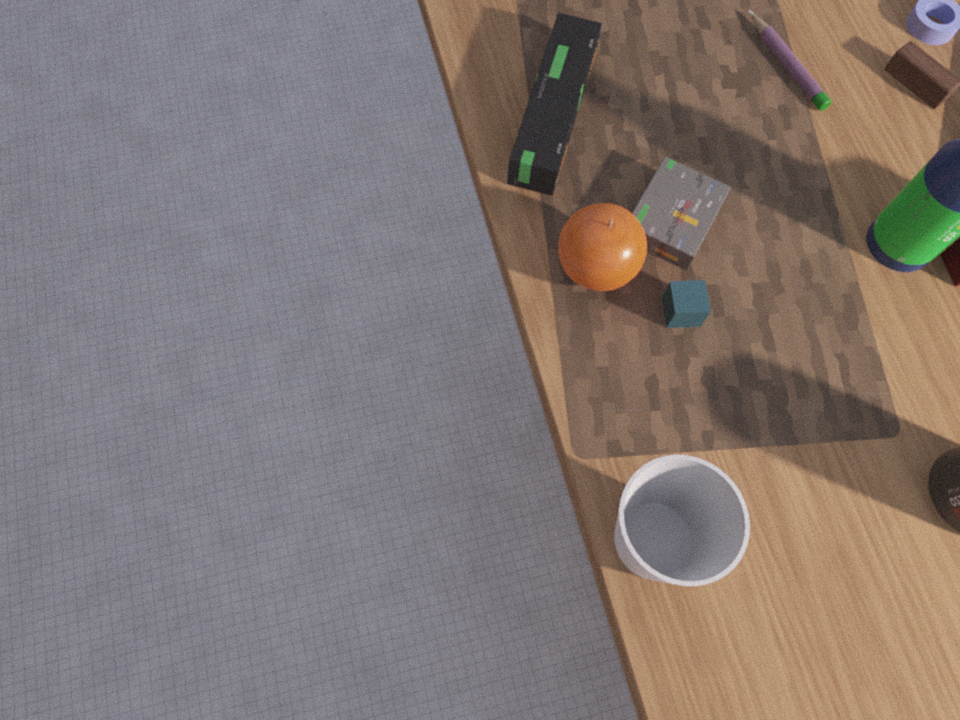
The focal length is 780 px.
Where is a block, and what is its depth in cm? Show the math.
Location: (922, 74)
Opposite edges: (895, 52), (949, 96)
Size in pixels = √((949 - 895)² + (96 - 52)²) = 70 px
Actual size ≈ 7.0 cm
Depth = focal length · actual size / size in pixels = 780 · 7.0 / 70 = 78.0 cm
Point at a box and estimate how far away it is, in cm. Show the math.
Location: (678, 211)
Opposite edges: (653, 253), (696, 171)
Size in pixels = √((696 - 653)² + (253 - 171)²) = 93 px
Actual size ≈ 9.0 cm
Depth = focal length · actual size / size in pixels = 780 · 9.0 / 93 = 75.5 cm
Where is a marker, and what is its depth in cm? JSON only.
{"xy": [792, 64], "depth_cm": 79.9}
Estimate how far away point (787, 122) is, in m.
0.787
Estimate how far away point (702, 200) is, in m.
0.719
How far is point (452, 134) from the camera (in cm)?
155.6
